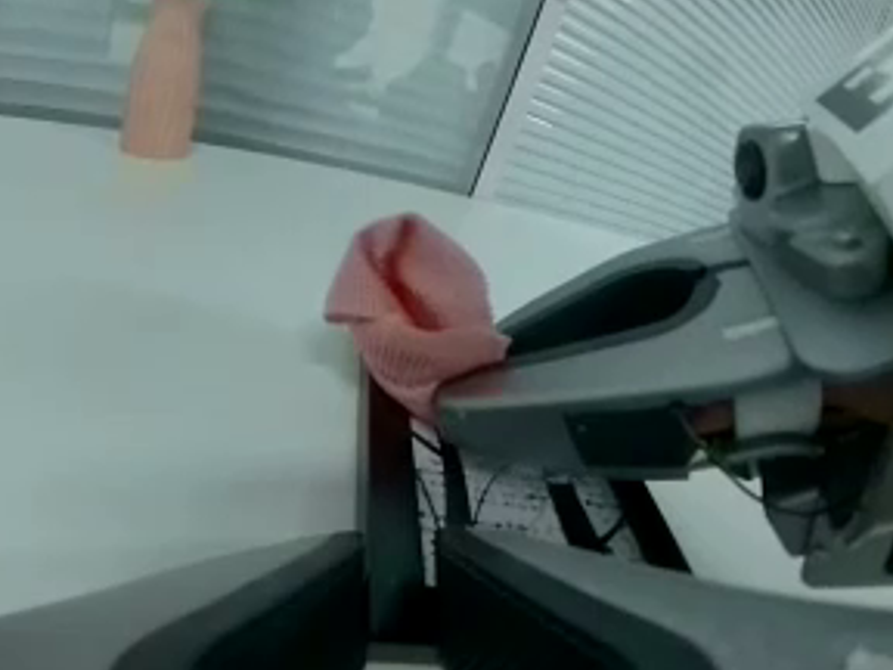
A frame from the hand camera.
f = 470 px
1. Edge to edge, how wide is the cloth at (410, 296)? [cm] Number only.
5.7
